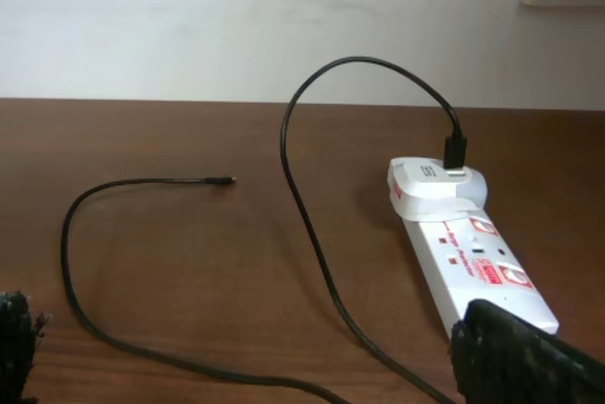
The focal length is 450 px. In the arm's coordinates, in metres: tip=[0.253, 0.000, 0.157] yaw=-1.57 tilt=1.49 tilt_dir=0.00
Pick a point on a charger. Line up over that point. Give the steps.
Charger: at (285, 169)
Going straight down, the gripper lands: below the image
Offset right in the image: about 0.036 m
Offset up in the image: about 0.343 m
Image right, in the arm's axes = (cos(yaw), sin(yaw)) = (cos(-1.57), sin(-1.57)) = (0.001, -1.000)
Image up, in the arm's axes = (-sin(yaw), cos(yaw)) = (1.000, 0.001)
Move = offset right * image right + offset up * image up = 0.036 * (0.001, -1.000) + 0.343 * (1.000, 0.001) = (0.343, -0.036) m
Goal = tip + move = (0.253, 0.000) + (0.343, -0.036) = (0.596, -0.036) m
Distance to move = sqrt(0.343^2 + (-0.036)^2) = 0.345 m
Already lined up (within 0.02 m)? 0.345 >= 0.02, so no
